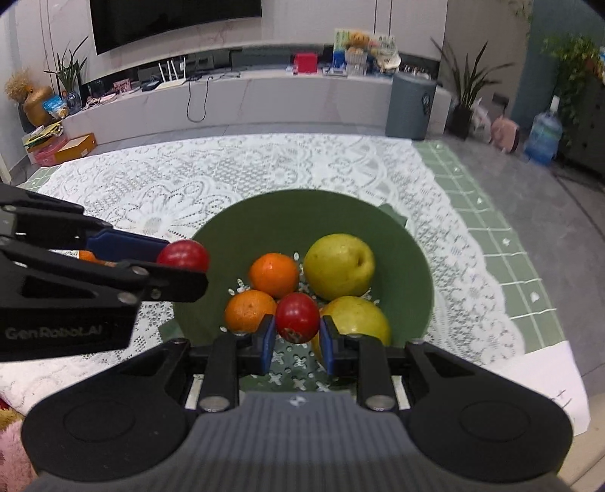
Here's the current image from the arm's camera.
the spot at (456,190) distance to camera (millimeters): 429
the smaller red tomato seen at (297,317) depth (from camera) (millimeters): 142
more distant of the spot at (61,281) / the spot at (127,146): spot at (127,146)
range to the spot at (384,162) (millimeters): 480
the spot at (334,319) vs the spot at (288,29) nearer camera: spot at (334,319)
